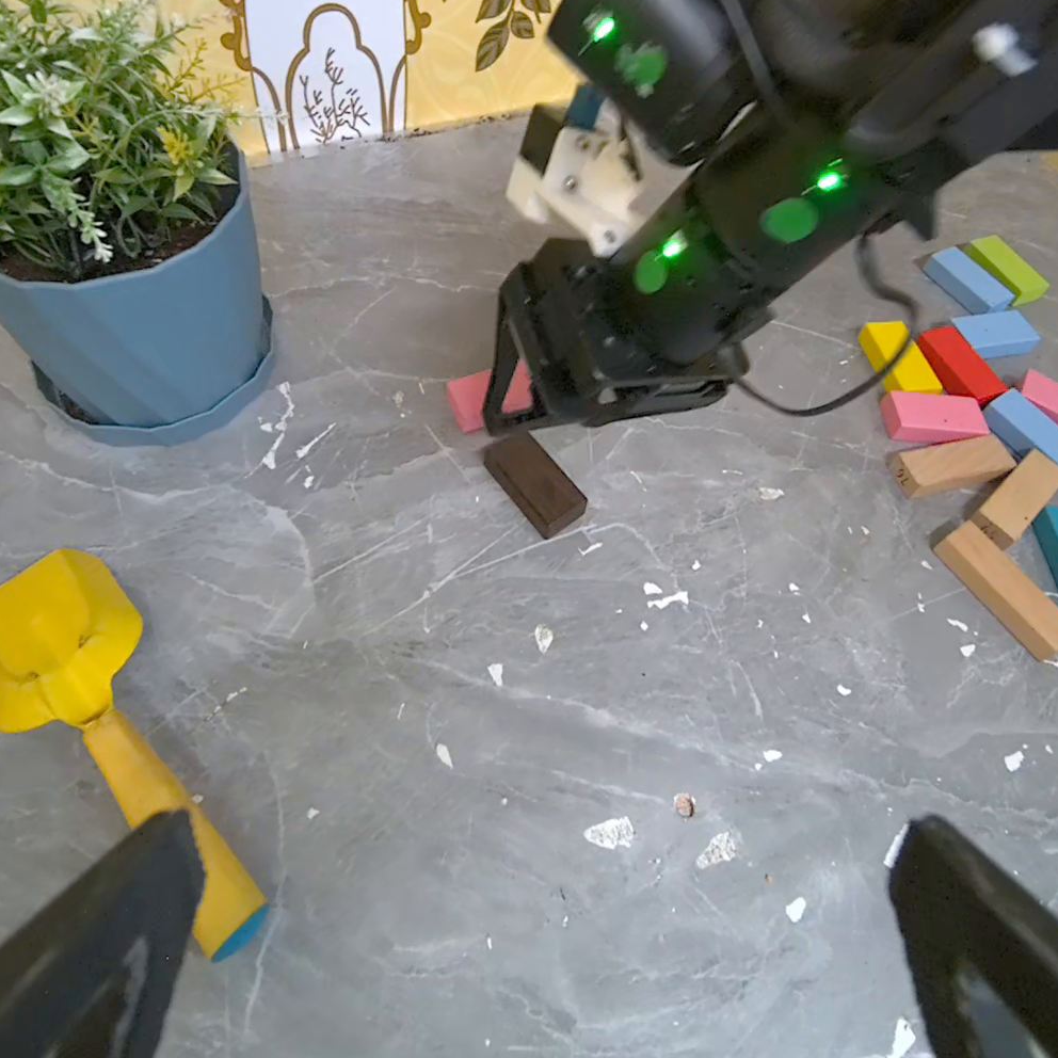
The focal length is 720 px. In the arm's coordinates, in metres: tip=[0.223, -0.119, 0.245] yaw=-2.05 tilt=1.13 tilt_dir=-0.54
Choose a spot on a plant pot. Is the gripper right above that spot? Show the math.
Plant pot: pixel (126, 326)
Spot straight below the gripper: (464, 975)
Gap right in the picture ≈ -0.168 m
Gap up in the picture ≈ 0.221 m
Picture right, in the arm's axes = (cos(yaw), sin(yaw)) = (cos(-2.05), sin(-2.05)) = (-0.461, -0.887)
Picture up, in the arm's axes = (-sin(yaw), cos(yaw)) = (0.887, -0.461)
Move = gap right · picture right + gap up · picture up = -0.168 · (-0.461, -0.887) + 0.221 · (0.887, -0.461) = (0.273, 0.047) m
Target = tip + move = (0.223, -0.119) + (0.273, 0.047) = (0.496, -0.072) m
Length of the move = √(0.273² + 0.047²) = 0.277 m
Lined up (within 0.02 m)? 0.277 ≥ 0.02, so no
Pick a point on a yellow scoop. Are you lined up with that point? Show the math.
Yellow scoop: pixel (54, 639)
Spot straight below the gripper: (464, 975)
Gap right in the picture ≈ -0.186 m
Gap up in the picture ≈ 0.113 m
Picture right, in the arm's axes = (cos(yaw), sin(yaw)) = (cos(-2.05), sin(-2.05)) = (-0.461, -0.887)
Picture up, in the arm's axes = (-sin(yaw), cos(yaw)) = (0.887, -0.461)
Move = gap right · picture right + gap up · picture up = -0.186 · (-0.461, -0.887) + 0.113 · (0.887, -0.461) = (0.186, 0.113) m
Target = tip + move = (0.223, -0.119) + (0.186, 0.113) = (0.409, -0.006) m
Length of the move = √(0.186² + 0.113²) = 0.218 m
Lined up (within 0.02 m)? 0.218 ≥ 0.02, so no
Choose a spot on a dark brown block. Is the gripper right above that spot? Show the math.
Dark brown block: pixel (532, 485)
Spot straight below the gripper: (464, 975)
Gap right in the picture ≈ 0.027 m
Gap up in the picture ≈ 0.211 m
Picture right, in the arm's axes = (cos(yaw), sin(yaw)) = (cos(-2.05), sin(-2.05)) = (-0.461, -0.887)
Picture up, in the arm's axes = (-sin(yaw), cos(yaw)) = (0.887, -0.461)
Move = gap right · picture right + gap up · picture up = 0.027 · (-0.461, -0.887) + 0.211 · (0.887, -0.461) = (0.175, -0.121) m
Target = tip + move = (0.223, -0.119) + (0.175, -0.121) = (0.398, -0.240) m
Length of the move = √(0.175² + (-0.121)²) = 0.213 m
Lined up (within 0.02 m)? 0.213 ≥ 0.02, so no
